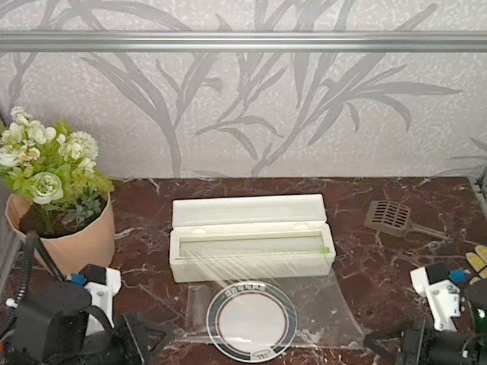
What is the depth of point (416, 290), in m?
0.63
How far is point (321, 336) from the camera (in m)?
0.96
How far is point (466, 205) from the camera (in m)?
1.19
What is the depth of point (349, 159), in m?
1.23
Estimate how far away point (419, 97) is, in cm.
109.7
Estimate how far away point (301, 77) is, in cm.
105.6
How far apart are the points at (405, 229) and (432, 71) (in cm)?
35.6
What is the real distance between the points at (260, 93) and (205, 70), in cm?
13.7
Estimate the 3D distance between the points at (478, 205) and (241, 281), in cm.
64.8
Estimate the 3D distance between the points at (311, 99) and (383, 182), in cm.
30.5
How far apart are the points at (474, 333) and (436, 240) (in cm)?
61.2
